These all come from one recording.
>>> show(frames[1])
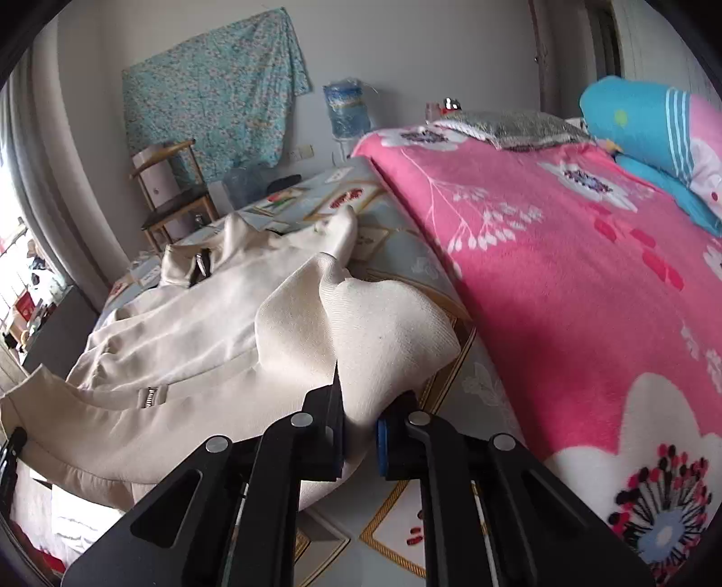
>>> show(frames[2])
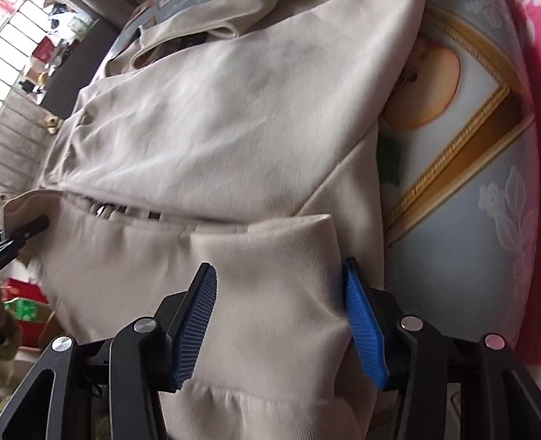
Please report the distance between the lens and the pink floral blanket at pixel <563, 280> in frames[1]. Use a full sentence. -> As far as I can tell, the pink floral blanket at pixel <563, 280> in frames[1] is 0.196 m from the camera.
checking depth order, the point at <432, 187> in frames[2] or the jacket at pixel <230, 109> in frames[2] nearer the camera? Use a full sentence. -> In the comparison between the point at <432, 187> in frames[2] and the jacket at pixel <230, 109> in frames[2], the closer to the camera is the point at <432, 187> in frames[2].
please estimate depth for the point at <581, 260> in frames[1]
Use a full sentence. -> The point at <581, 260> in frames[1] sits 0.212 m from the camera.
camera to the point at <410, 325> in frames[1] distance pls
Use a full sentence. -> The camera sees the point at <410, 325> in frames[1] at a depth of 0.105 m.
